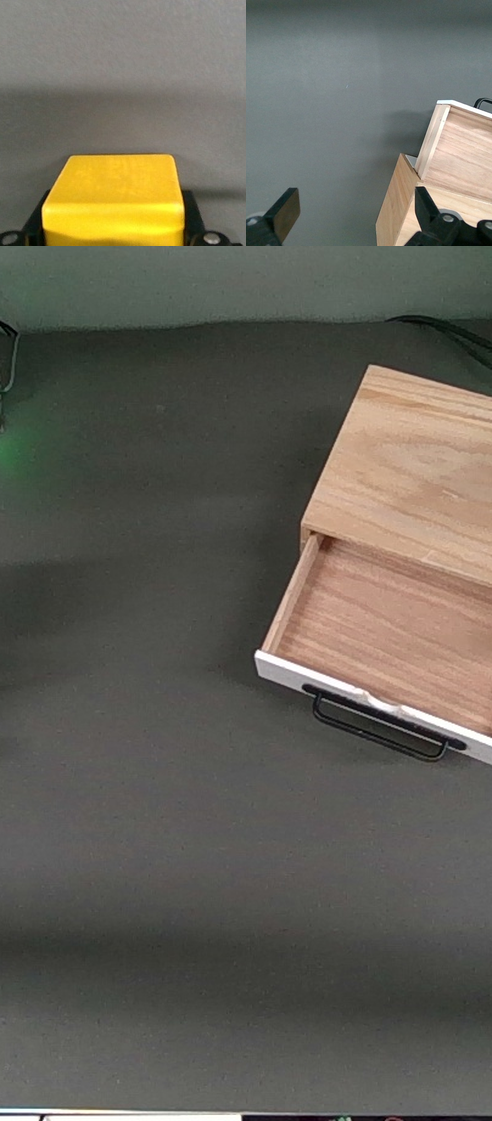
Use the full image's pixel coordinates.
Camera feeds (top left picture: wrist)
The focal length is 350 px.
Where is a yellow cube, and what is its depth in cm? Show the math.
Location: (112, 228)
Endpoints: (43, 229), (184, 229)
Size in the image = 184 − 43 = 141 px
Actual size ≈ 5.0 cm
Depth = focal length × actual size ÷ size in the image = 350 × 5.0 ÷ 141 = 12.4 cm
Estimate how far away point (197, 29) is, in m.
0.159
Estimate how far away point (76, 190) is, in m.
0.134
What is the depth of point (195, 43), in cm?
16.0
